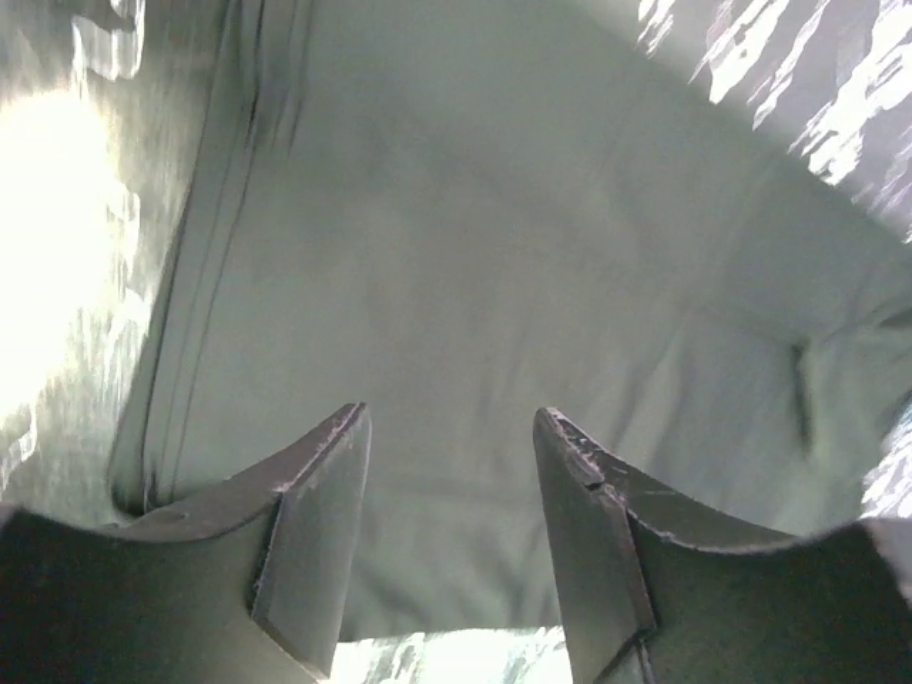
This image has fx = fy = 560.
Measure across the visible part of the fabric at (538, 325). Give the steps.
Real size: about 34.9 cm
Edges: (460, 627), (613, 35)
Size in pixels = sqrt((613 - 460)^2 + (627 - 35)^2) = 611 px
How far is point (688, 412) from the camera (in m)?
0.376
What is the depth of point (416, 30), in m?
0.214
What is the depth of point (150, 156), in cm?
19.3
